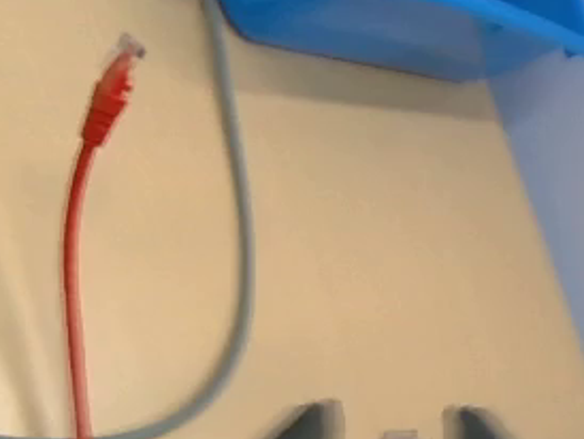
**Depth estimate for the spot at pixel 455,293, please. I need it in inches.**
About 25.1 inches

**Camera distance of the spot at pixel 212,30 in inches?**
About 21.2 inches

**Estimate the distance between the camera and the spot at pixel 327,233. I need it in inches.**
About 21.5 inches

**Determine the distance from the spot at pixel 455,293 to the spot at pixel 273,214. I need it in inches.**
About 7.6 inches

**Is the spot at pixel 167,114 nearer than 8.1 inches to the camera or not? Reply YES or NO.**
NO

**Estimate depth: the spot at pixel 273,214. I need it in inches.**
About 20.3 inches

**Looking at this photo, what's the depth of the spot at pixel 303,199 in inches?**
About 21.3 inches

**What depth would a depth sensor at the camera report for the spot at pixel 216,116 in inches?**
About 20.2 inches

